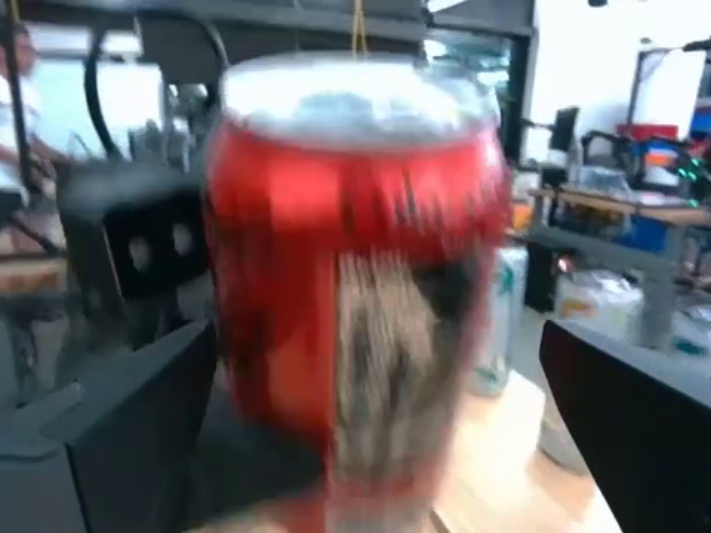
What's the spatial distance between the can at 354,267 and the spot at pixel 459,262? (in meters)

0.019 meters.

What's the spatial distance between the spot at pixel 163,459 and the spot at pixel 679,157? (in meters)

3.833 meters.

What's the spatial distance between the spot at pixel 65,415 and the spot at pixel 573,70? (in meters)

5.453 meters.

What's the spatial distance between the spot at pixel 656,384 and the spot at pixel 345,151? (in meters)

0.061 meters.

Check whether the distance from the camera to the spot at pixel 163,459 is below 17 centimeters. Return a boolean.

True

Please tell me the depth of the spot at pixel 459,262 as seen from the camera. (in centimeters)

8.6 centimeters.

